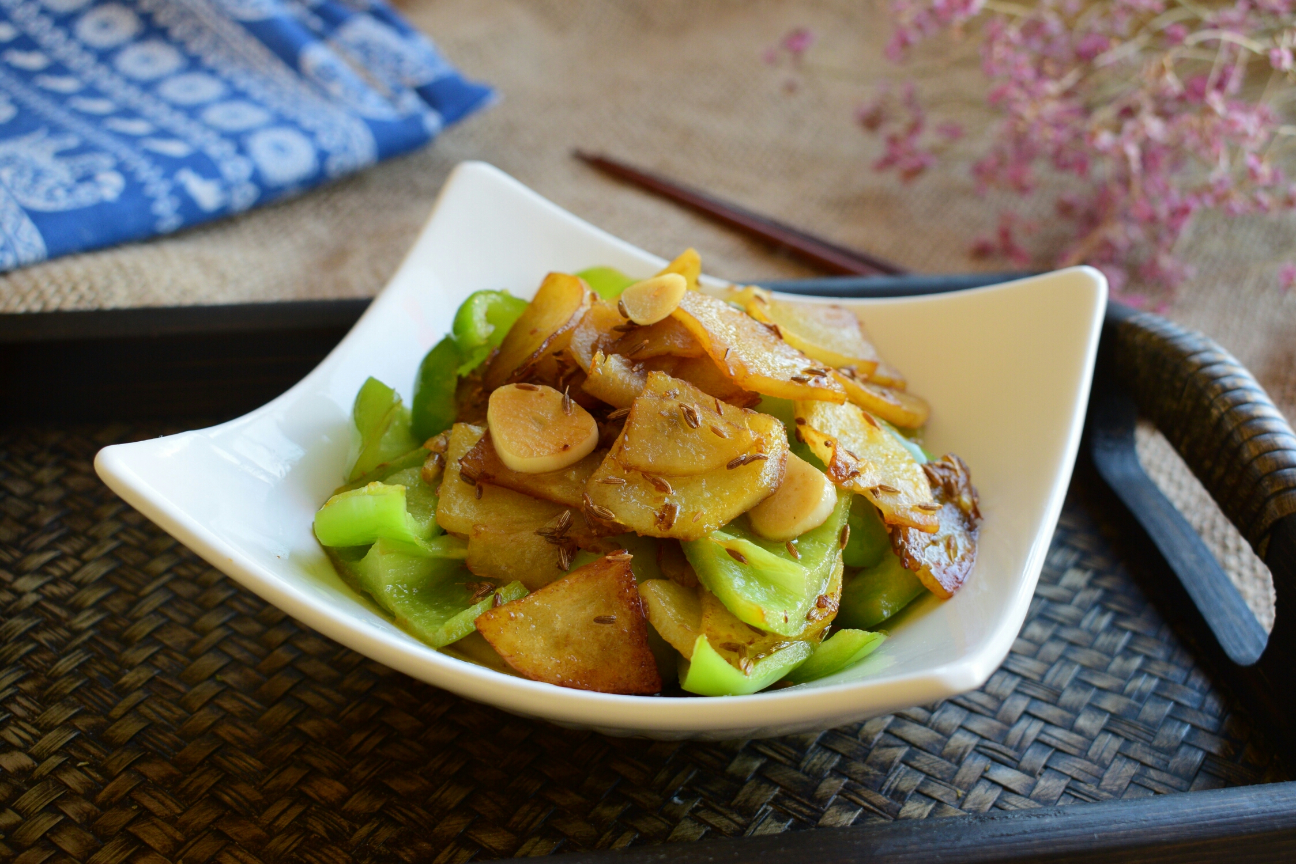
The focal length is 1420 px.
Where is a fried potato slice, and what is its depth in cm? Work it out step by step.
Pixel: (695, 490)
Endpoints: (596, 513), (786, 461)
Apparent size = √((786 - 596)² + (513 - 461)²) = 197 px
Real size ≈ 3.8 cm
Distance = focal length × real size / apparent size = 1420 × 3.8 / 197 = 27.4 cm
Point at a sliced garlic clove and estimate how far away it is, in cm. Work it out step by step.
Pixel: (538, 428)
Endpoints: (486, 411), (595, 446)
Apparent size = √((595 - 486)² + (446 - 411)²) = 114 px
Real size ≈ 2.3 cm
Distance = focal length × real size / apparent size = 1420 × 2.3 / 114 = 28.6 cm
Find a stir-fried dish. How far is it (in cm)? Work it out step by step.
Pixel: (652, 488)
Endpoints: (346, 483), (974, 493)
Apparent size = √((974 - 346)² + (493 - 483)²) = 628 px
Real size ≈ 12.5 cm
Distance = focal length × real size / apparent size = 1420 × 12.5 / 628 = 28.3 cm
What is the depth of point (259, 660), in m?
0.307
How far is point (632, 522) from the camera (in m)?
0.272
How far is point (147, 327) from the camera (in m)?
0.364
